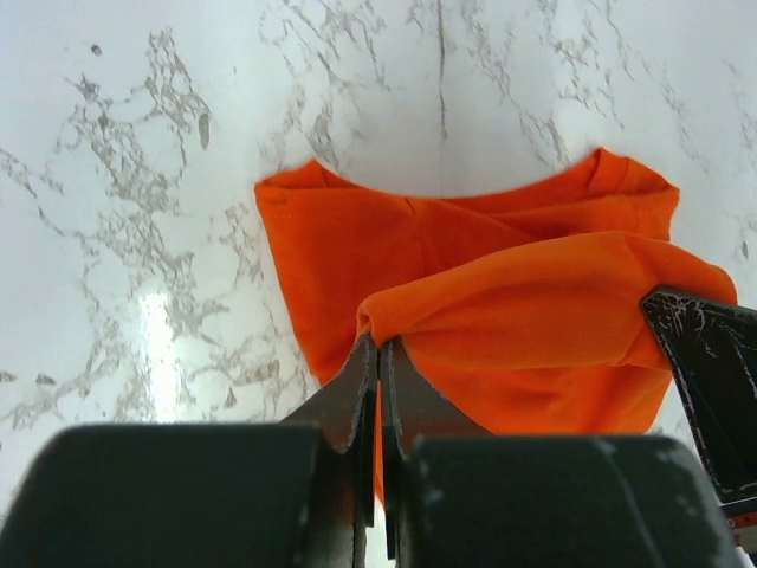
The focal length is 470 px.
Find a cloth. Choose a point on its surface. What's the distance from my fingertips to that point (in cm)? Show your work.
Where the fingertips would meet: pixel (379, 343), depth ≈ 14.9 cm
Cloth: pixel (511, 290), depth ≈ 17.1 cm
Ahead = object depth - fingertip depth = 17.1 - 14.9 = 2.2 cm
Right of the fingertips ≈ 4.8 cm
Down from the fingertips ≈ -1.7 cm
Total distance = √(ahead² + right² + down²) = √(2.2² + 4.8² + (-1.7)²) = 5.5 cm
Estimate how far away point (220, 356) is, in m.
0.26
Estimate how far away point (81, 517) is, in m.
0.03
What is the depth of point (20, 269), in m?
0.23
